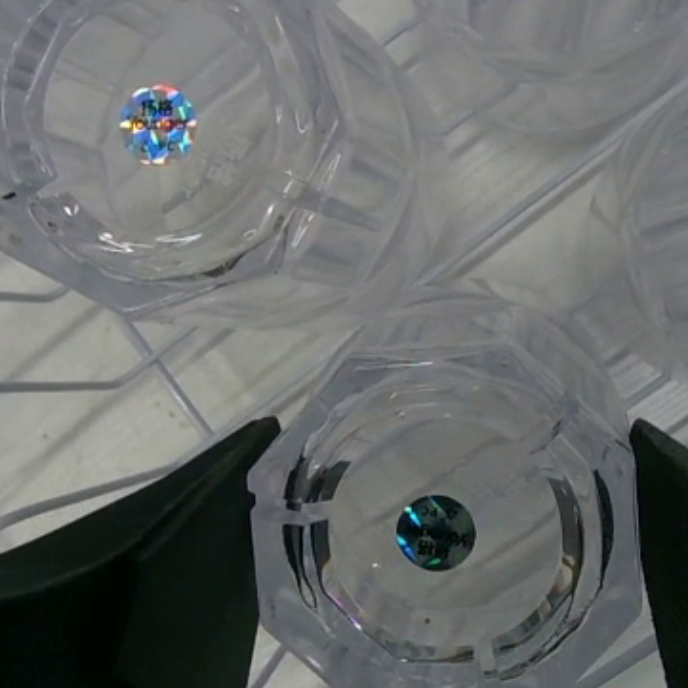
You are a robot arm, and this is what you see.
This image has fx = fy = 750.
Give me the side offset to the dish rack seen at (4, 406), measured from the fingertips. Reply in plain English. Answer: With respect to the gripper tips, the lateral displacement of the dish rack seen at (4, 406) is 0.148 m left.
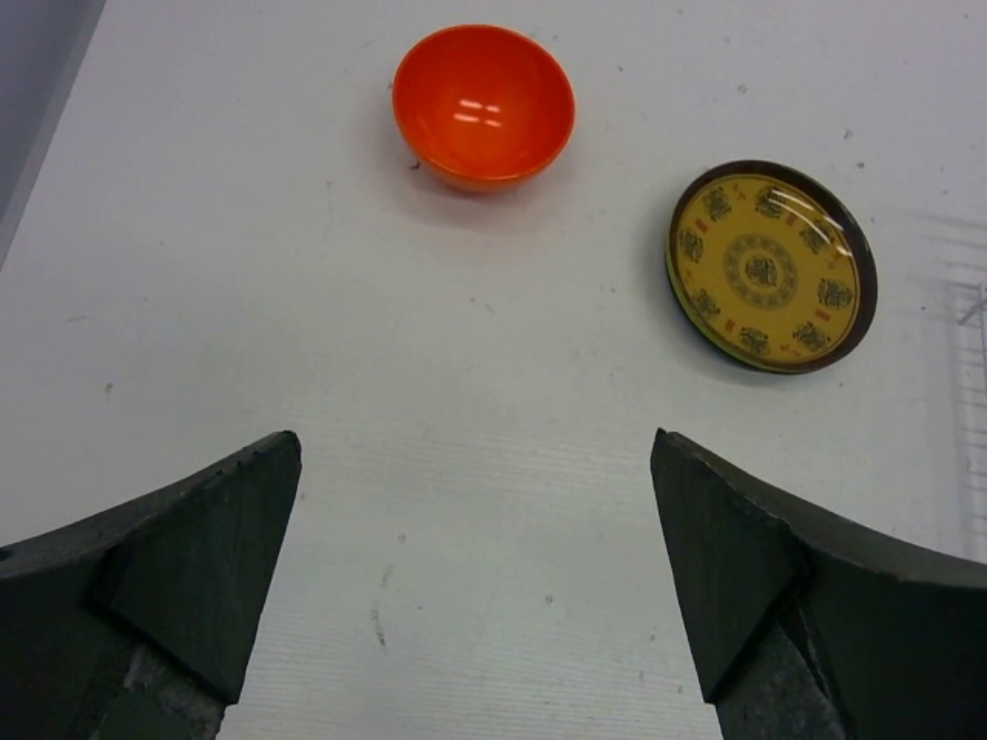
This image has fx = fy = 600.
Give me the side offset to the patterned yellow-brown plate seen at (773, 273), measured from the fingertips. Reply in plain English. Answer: With respect to the gripper tips, the lateral displacement of the patterned yellow-brown plate seen at (773, 273) is 0.194 m right.
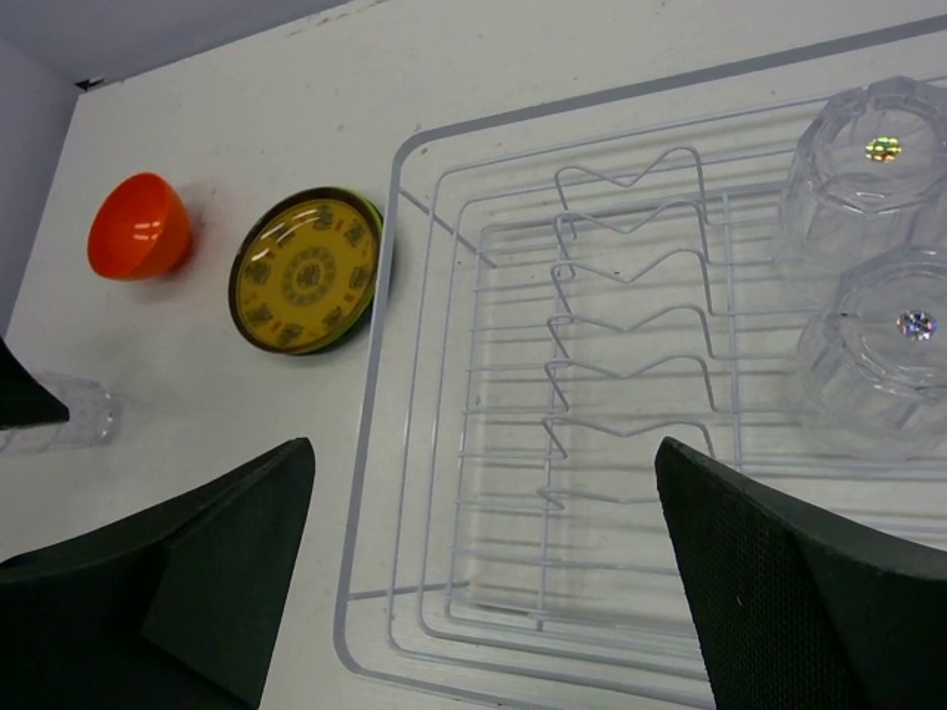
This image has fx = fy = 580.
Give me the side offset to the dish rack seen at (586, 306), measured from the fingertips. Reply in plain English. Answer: With respect to the gripper tips, the lateral displacement of the dish rack seen at (586, 306) is 0.071 m right.
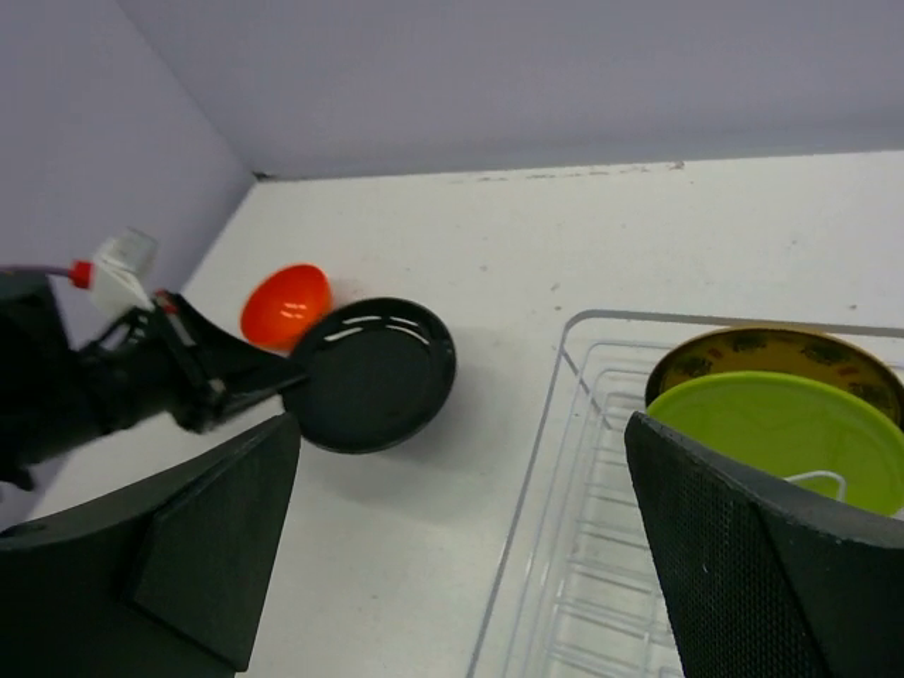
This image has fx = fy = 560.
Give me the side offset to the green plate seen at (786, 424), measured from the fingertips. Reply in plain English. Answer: With respect to the gripper tips, the lateral displacement of the green plate seen at (786, 424) is 0.184 m right.
